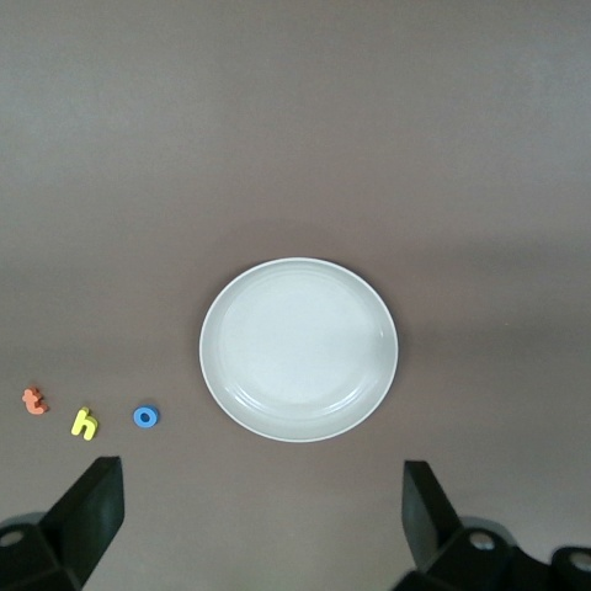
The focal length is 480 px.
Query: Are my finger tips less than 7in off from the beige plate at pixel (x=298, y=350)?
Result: No.
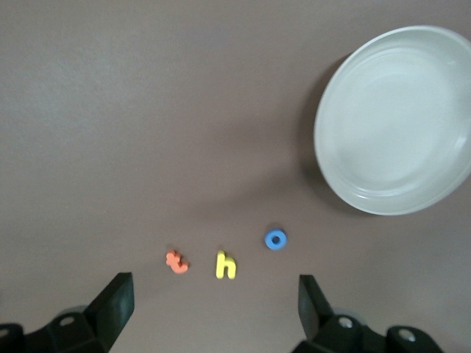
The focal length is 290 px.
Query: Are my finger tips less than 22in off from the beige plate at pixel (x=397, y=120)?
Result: Yes.
